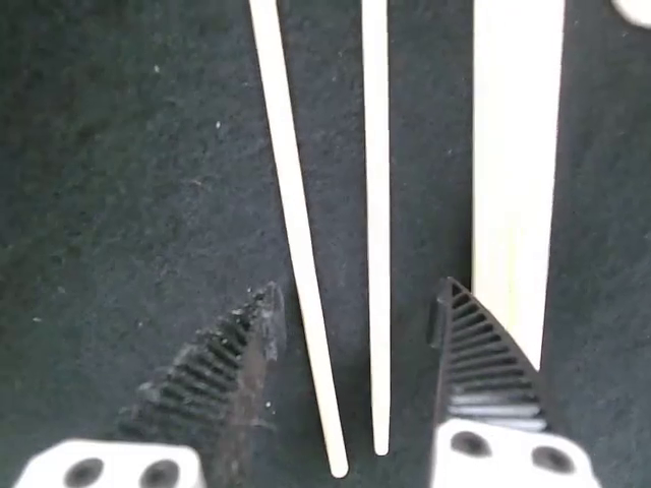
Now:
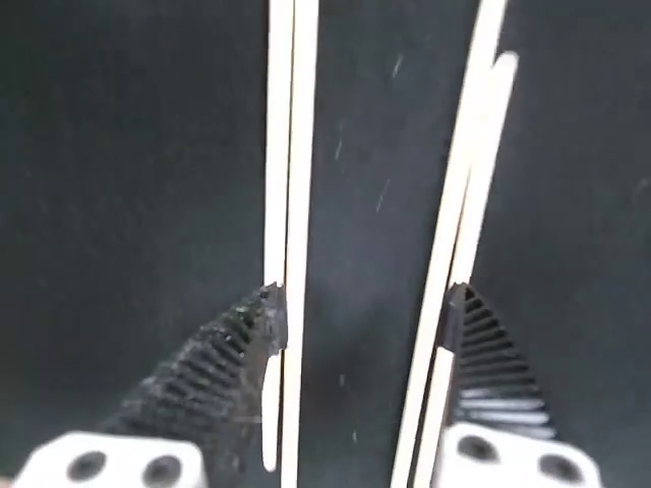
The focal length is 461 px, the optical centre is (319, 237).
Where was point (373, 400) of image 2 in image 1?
[278, 362]
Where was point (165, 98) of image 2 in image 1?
out of view
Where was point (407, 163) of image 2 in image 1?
[247, 71]
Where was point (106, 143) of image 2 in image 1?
out of view
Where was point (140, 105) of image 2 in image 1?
out of view
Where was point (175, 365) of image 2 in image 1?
on the gripper
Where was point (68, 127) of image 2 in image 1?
out of view
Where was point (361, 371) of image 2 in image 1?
hidden
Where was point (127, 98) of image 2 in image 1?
out of view
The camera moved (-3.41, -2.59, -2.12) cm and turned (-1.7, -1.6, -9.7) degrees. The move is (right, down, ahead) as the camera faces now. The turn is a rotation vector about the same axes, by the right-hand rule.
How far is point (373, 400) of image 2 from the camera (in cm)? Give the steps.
In image 1: (278, 362)
Lens distortion: small
Without the rotation = (278, 362) rotated by (1.7, 1.6, 9.7) degrees = (272, 340)
Parallax in x = 272 - 373 = -101 px
Pixels from centre = 272 - 319 = -47 px
Depth = (focal length * move right - pixels from centre * move ahead) / parallax = (461 * (-3.41) - (-47) * (-2.12)) / (-101) = (-1572.01 - 99.64) / (-101) = -1671.65 / (-101) = 16.6 cm
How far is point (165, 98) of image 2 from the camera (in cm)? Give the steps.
In image 1: out of view, so can't triangulate
Depth by eye: about 12.8 cm
